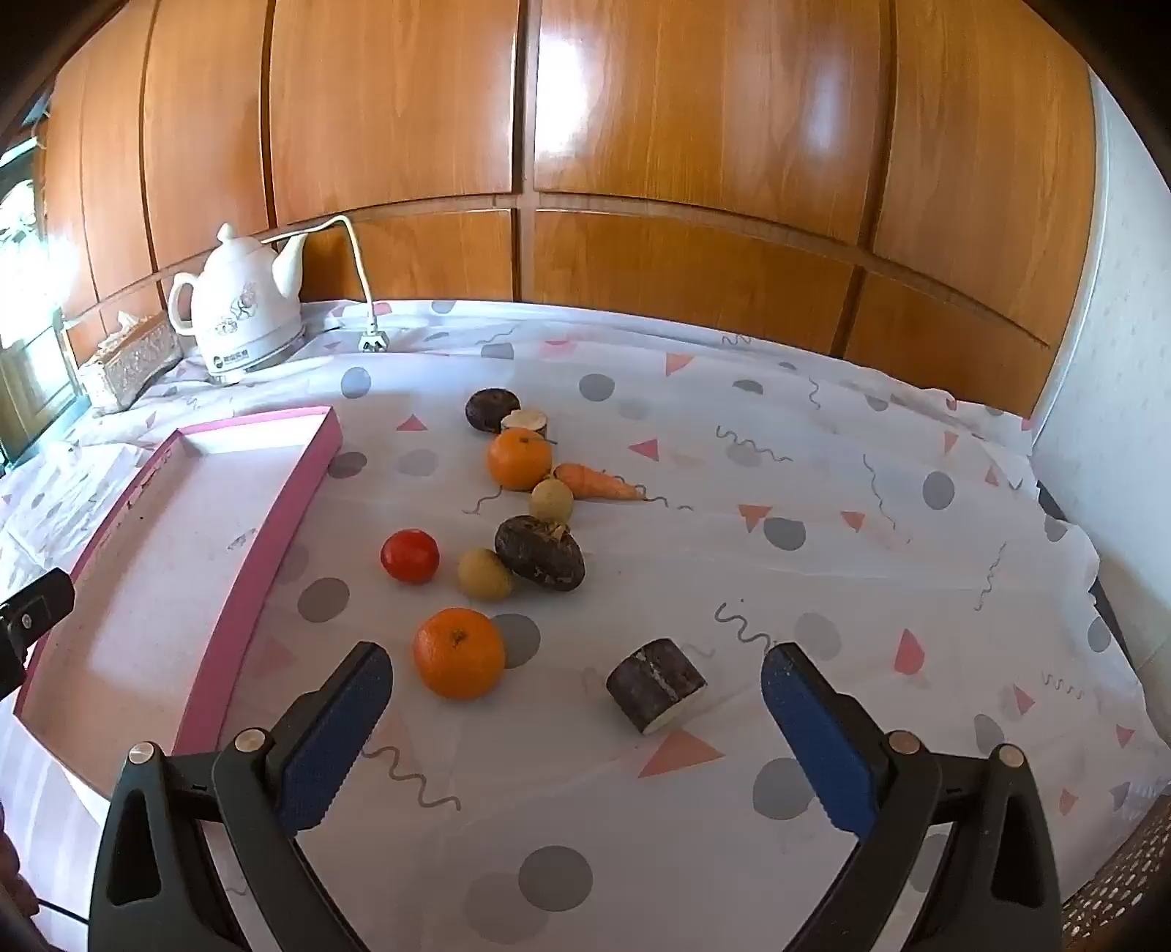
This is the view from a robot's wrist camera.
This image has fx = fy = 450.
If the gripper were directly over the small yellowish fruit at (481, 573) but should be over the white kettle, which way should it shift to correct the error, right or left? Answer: Left
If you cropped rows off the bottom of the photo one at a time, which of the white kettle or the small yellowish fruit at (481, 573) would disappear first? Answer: The small yellowish fruit
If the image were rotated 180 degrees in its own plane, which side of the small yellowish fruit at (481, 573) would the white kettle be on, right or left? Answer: Right
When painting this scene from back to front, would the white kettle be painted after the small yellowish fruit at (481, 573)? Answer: No
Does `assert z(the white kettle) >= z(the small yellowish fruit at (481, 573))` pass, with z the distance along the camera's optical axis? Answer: Yes
